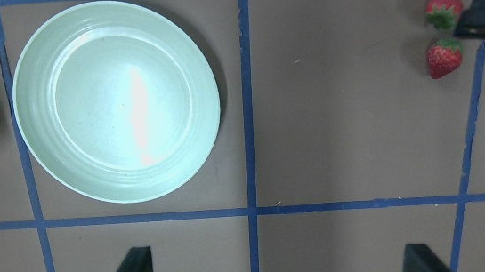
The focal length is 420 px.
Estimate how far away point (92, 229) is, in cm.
46.8
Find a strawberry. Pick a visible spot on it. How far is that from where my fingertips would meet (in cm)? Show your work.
Where the fingertips would meet: at (277, 253), depth ≈ 15.9 cm
Strawberry: at (445, 53), depth ≈ 39.3 cm
Ahead = object depth − fingertip depth = 39.3 − 15.9 = 23.4 cm
Right of the fingertips ≈ 17.6 cm
Down from the fingertips ≈ -13.2 cm
Distance = √(ahead² + right² + down²) = √(23.4² + 17.6² + (-13.2)²) = 32.1 cm
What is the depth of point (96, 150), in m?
0.432
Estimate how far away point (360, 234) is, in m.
0.481
